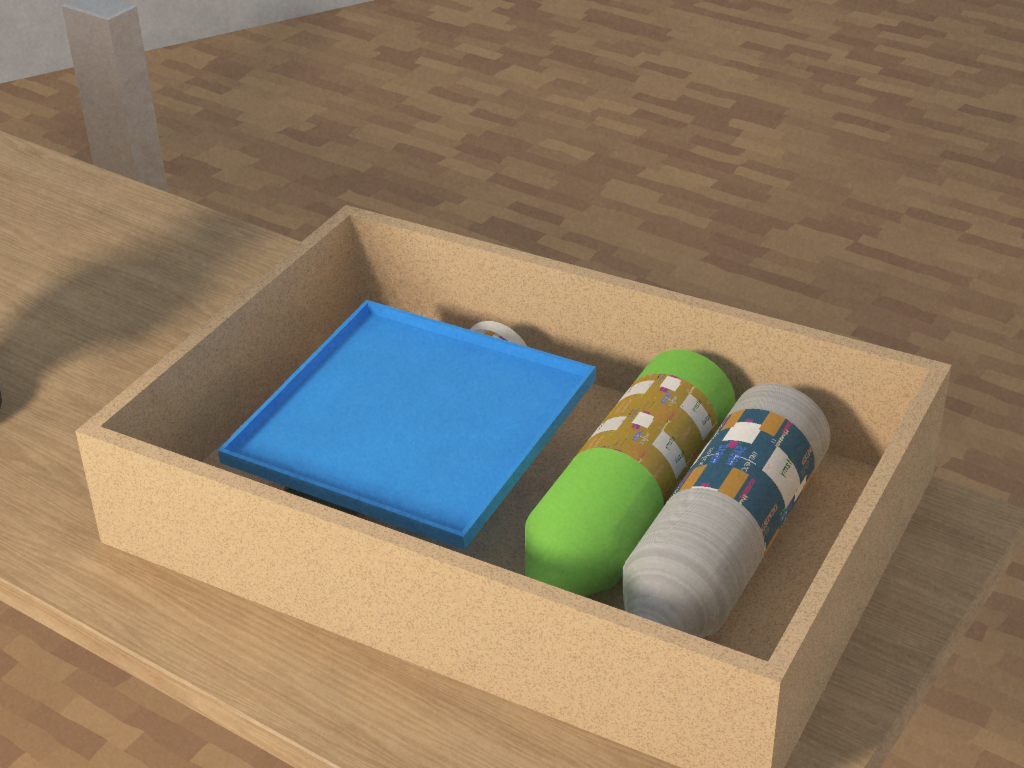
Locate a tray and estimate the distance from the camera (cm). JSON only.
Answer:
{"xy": [411, 421], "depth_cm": 138.5}

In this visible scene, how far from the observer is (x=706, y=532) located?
4.071ft

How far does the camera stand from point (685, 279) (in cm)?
331.9

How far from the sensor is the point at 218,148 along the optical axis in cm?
381.6

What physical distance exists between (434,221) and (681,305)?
212.9cm

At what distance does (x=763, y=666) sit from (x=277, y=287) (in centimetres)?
62.5

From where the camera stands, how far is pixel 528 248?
11.249 ft

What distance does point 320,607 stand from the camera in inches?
50.35

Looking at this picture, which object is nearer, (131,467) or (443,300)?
(131,467)

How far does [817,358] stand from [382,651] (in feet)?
1.477

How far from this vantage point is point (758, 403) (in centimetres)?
137.0

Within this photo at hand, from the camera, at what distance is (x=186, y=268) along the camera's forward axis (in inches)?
68.04

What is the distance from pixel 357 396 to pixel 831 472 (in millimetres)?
420

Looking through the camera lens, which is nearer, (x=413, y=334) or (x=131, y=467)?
(x=131, y=467)

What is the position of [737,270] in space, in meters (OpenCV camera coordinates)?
(0.463, -0.233, 3.342)

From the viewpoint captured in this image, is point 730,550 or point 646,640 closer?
point 646,640

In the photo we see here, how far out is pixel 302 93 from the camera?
13.247ft

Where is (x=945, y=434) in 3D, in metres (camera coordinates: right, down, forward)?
(0.771, 0.090, 2.894)
